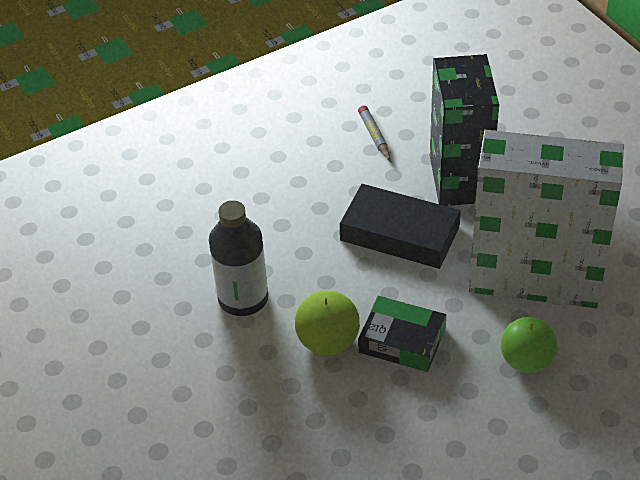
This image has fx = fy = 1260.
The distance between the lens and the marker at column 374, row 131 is 1.69m.
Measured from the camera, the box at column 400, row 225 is 1.55m away.
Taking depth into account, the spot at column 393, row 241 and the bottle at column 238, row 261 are 0.21m apart.
